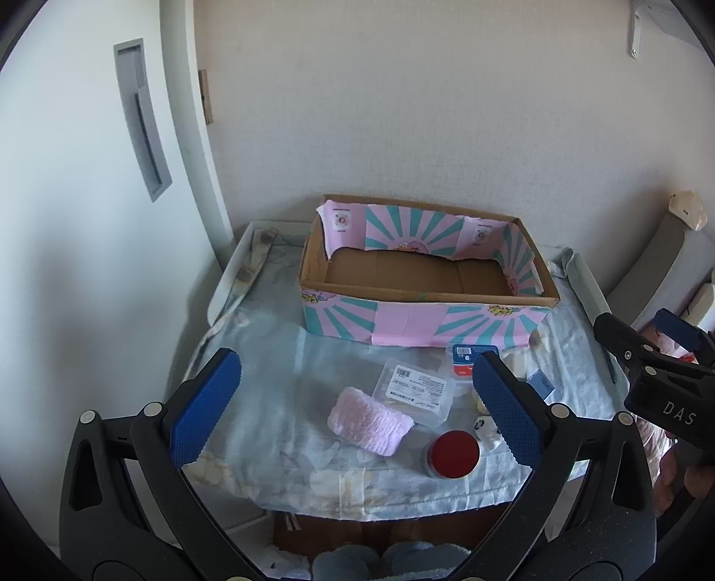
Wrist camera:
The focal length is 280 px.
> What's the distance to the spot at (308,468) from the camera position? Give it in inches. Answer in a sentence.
The distance from the camera to the spot at (308,468) is 9.3 in.
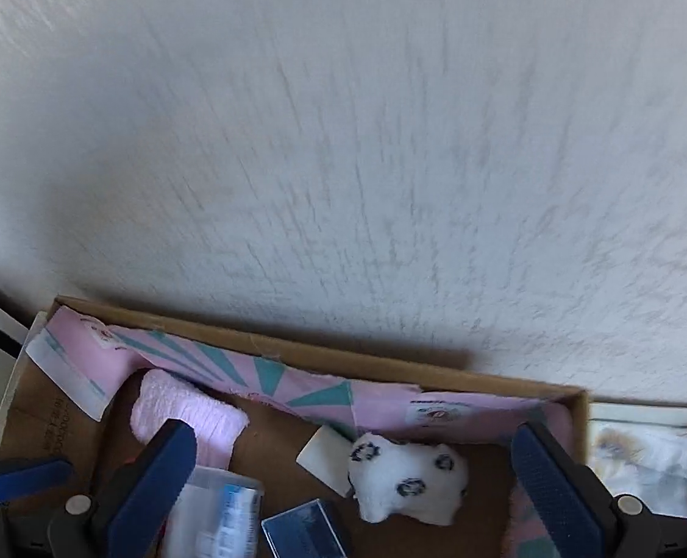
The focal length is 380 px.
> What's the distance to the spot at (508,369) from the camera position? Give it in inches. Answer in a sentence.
The distance from the camera to the spot at (508,369) is 5.9 in.
